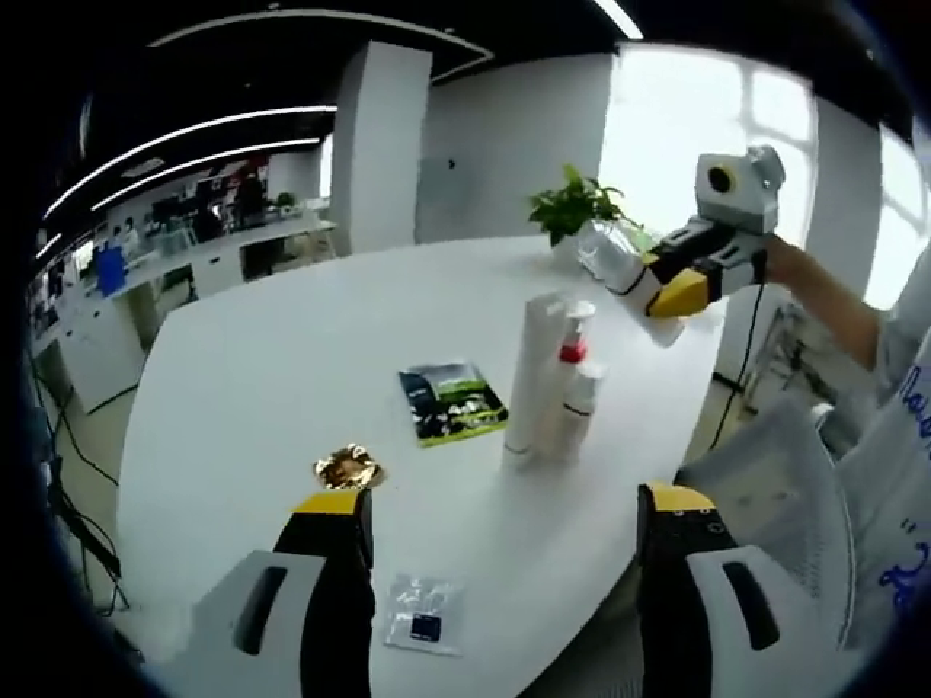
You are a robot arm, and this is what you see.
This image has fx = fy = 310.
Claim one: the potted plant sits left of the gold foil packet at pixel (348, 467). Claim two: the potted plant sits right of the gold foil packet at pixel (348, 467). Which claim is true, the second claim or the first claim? The second claim.
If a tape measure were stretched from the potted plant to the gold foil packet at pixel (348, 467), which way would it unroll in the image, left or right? Left.
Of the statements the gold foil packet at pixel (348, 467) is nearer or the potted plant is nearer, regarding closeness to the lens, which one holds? The gold foil packet is nearer.
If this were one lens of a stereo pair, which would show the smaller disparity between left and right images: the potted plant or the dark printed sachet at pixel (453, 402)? The potted plant.
